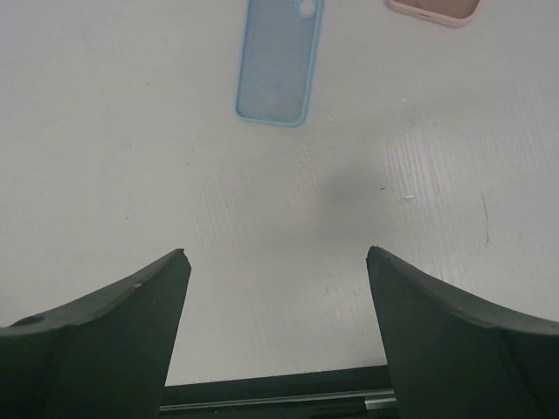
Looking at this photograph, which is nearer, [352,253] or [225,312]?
[352,253]

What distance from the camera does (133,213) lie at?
0.407 metres

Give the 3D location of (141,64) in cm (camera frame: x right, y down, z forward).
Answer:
(-15.7, -16.9, 38.1)

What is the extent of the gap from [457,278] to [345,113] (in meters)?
0.193

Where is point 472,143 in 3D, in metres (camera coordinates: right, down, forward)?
(0.176, -0.065, 0.309)

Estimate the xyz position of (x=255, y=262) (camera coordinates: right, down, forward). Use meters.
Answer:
(-0.028, 0.053, 0.375)

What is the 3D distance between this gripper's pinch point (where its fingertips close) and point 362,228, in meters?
0.211

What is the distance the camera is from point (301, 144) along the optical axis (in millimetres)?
347

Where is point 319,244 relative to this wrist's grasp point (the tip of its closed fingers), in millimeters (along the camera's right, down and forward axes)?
(42, 14, 206)

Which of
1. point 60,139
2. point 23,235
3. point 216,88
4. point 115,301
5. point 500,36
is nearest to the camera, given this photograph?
point 115,301

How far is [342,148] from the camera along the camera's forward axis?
0.338m

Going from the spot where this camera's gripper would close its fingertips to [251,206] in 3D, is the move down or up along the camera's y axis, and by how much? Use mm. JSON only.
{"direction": "up", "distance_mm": 26}

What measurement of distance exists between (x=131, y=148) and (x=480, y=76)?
369 millimetres

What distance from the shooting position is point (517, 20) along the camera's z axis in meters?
0.290

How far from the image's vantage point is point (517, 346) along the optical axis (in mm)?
56

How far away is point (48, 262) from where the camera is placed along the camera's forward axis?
0.448 metres

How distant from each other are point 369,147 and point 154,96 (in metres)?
0.244

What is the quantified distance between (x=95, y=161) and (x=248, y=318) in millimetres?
263

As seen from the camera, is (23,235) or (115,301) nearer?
(115,301)

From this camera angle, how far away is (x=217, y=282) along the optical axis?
390 millimetres

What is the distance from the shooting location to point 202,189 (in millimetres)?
381

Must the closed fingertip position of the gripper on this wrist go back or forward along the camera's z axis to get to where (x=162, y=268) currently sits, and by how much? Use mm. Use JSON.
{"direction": "back", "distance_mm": 32}

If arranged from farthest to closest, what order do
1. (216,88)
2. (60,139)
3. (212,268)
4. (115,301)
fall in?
(60,139), (212,268), (216,88), (115,301)

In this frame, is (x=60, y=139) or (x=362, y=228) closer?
(x=362, y=228)

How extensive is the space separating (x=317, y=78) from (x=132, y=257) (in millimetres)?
297

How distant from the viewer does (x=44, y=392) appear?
61 millimetres

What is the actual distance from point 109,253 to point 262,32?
31.4cm
